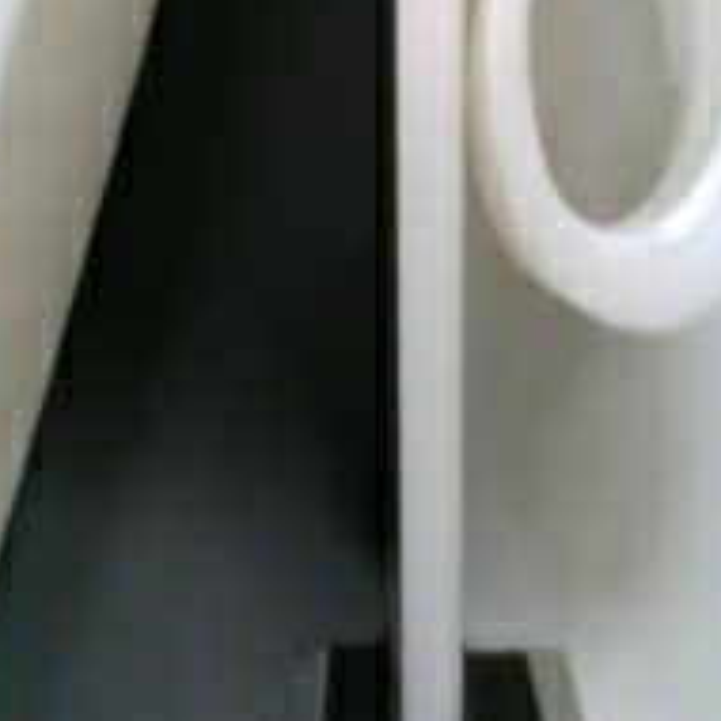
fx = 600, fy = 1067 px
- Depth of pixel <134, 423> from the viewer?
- 11.1 cm
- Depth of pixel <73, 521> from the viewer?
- 11.3 cm
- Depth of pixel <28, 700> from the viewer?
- 11.7 cm
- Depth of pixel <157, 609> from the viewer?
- 11.4 cm
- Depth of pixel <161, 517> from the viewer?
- 11.2 cm
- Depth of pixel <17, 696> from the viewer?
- 11.7 cm
